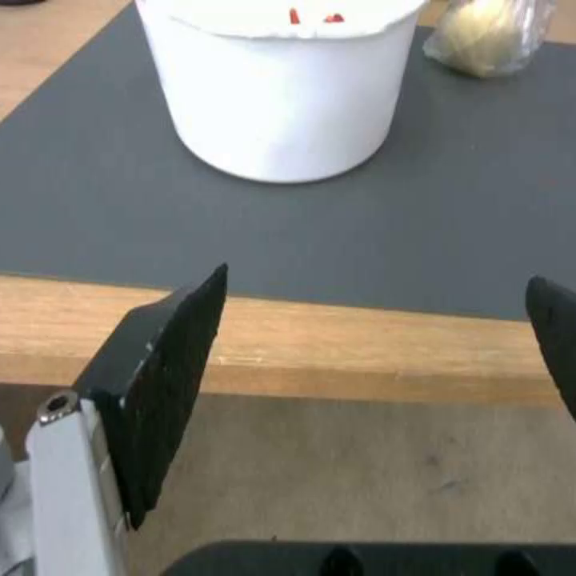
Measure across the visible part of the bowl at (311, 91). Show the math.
Real span: about 17.7 cm
Endpoints: (162, 91), (399, 91)
Span in pixels = 399 - 162 = 237 px
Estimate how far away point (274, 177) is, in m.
0.284
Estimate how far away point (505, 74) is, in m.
0.420
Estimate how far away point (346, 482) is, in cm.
92.7
